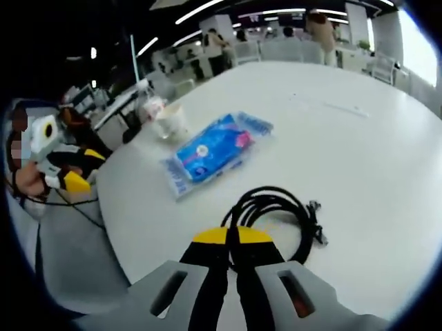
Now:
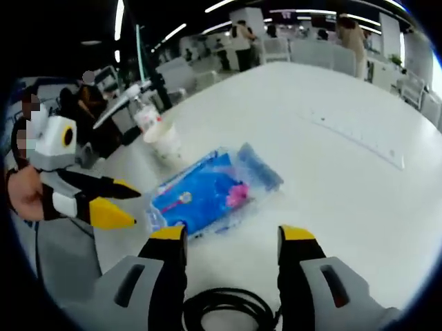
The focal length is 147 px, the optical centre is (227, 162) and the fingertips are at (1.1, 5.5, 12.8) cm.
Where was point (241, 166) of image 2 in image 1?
[240, 123]
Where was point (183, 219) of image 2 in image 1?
[202, 165]
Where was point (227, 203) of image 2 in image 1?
[236, 145]
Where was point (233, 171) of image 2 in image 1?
[236, 126]
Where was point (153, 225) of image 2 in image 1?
[176, 180]
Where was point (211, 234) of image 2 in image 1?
[229, 170]
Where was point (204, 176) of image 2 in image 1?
[214, 132]
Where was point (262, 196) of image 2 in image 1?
[259, 139]
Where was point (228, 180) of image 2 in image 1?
[233, 132]
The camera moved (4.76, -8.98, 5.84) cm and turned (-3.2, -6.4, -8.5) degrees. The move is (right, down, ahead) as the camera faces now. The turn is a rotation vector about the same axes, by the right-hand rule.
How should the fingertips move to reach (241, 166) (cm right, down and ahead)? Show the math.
In image 1: (240, 123)
Lens distortion: small
Without the rotation = (240, 123) rotated by (3.2, 6.4, 8.5) degrees = (264, 117)
Disparity in y = 117 − 166 = -49 px
Pixels from centre = 117 − 162 = -45 px
Depth = (focal length × move down − pixels from centre × move ahead) ÷ disparity = (147 × (-8.98) − (-45) × 5.84) ÷ (-49) = (-1320.06 − (-262.8)) ÷ (-49) = -1057.26 ÷ (-49) = 21.6 cm
Right of the camera = (x − centre x) × depth ÷ focal length = (241 − 227) × 21.6 ÷ 147 = 2.1 cm
Down from the camera = (y − centre y) × depth ÷ focal length = (166 − 162) × 21.6 ÷ 147 = 0.6 cm
Offset = (right, down, depth) − fingertips = (2.1, 0.6, 21.6) − (1.1, 5.5, 12.8) = (1.0, -4.9, 8.8) cm
Between the fingers? no
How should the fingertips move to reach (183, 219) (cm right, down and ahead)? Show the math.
In image 1: (202, 165)
Lens distortion: too large to triangulate
Depth by eye ≈ 18.5 cm
Right of the camera ≈ -6.1 cm
Down from the camera ≈ 7.9 cm
Offset = (right, down, depth) − fingertips = (-6.1, 7.9, 18.5) − (1.1, 5.5, 12.8) = (-7.2, 2.4, 5.7) cm
Between the fingers? no
